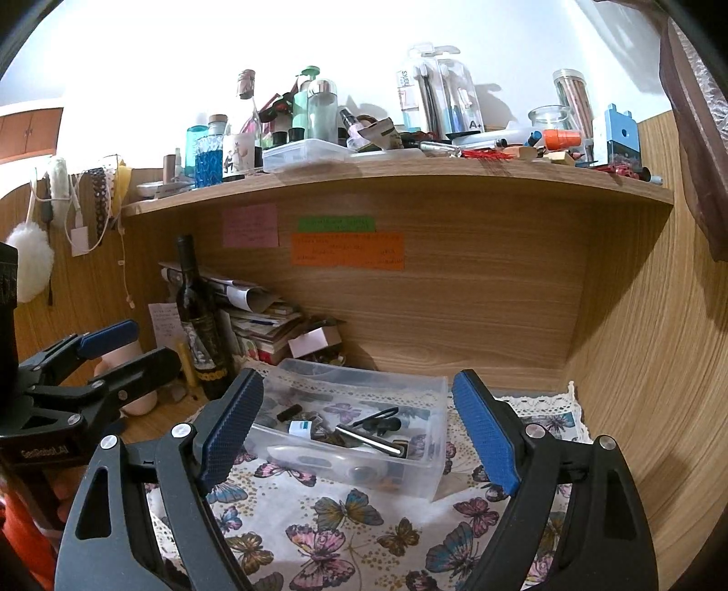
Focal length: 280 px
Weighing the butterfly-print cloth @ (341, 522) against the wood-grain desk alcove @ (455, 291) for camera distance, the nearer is the butterfly-print cloth.
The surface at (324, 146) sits 0.21 m from the camera.
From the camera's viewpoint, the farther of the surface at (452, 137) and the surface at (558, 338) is the surface at (558, 338).
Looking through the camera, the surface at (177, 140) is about 0.54 m away.
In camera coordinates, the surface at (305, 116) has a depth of 0.34 m.
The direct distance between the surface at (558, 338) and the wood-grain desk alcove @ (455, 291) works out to 0.21 m.
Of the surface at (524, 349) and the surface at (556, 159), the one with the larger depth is the surface at (524, 349).
